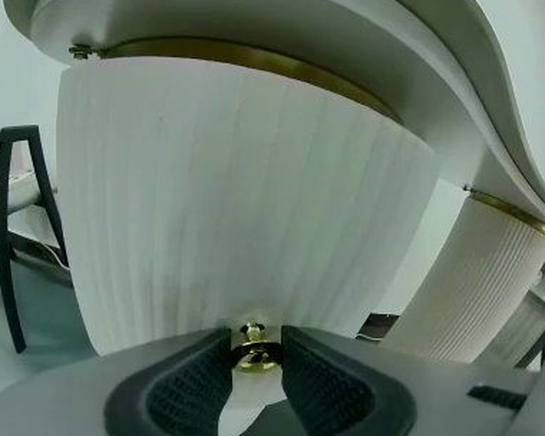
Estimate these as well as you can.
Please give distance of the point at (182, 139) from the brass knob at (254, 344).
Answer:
98 millimetres
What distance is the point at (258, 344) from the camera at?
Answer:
96 millimetres
